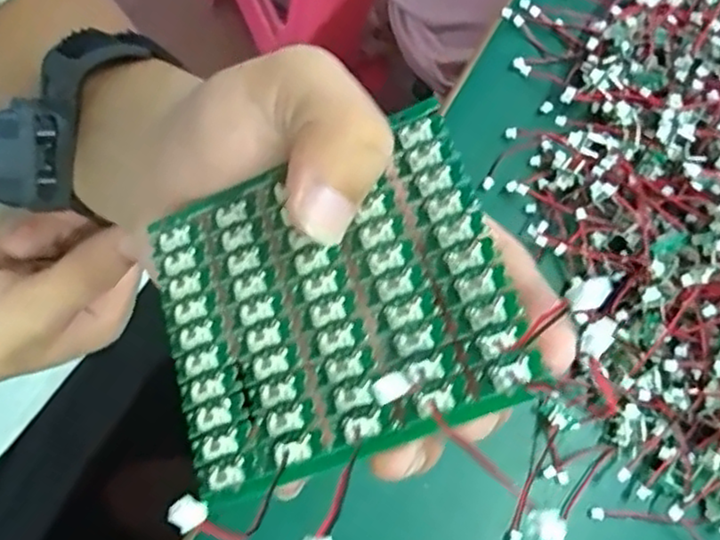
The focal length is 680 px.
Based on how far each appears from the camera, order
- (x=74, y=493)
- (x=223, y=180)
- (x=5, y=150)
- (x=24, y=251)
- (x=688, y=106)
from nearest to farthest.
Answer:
(x=223, y=180), (x=5, y=150), (x=24, y=251), (x=688, y=106), (x=74, y=493)

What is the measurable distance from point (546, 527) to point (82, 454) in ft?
1.031

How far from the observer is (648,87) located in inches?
13.16

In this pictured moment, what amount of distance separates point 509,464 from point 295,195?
185mm

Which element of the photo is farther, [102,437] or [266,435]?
[102,437]

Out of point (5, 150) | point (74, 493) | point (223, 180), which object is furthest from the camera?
point (74, 493)

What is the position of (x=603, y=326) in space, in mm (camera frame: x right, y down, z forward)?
(107, 26, 302)

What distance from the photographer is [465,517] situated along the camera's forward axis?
280mm

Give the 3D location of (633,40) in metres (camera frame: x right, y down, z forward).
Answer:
(0.135, -0.112, 0.347)

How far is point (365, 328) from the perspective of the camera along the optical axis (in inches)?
6.55

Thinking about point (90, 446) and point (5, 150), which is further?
point (90, 446)

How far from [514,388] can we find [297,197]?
6.6 centimetres

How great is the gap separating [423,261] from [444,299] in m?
0.011

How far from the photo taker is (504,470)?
290 mm

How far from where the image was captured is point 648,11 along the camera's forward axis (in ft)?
1.159

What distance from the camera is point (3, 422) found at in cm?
38.3

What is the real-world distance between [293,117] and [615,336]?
0.645 feet

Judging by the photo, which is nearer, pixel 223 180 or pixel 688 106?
pixel 223 180

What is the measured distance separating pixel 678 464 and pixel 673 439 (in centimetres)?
1.1

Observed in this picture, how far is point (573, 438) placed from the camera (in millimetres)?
295

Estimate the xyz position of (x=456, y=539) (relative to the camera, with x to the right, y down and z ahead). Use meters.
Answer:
(0.039, 0.112, 0.276)

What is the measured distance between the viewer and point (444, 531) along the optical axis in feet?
0.909

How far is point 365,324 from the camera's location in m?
0.167
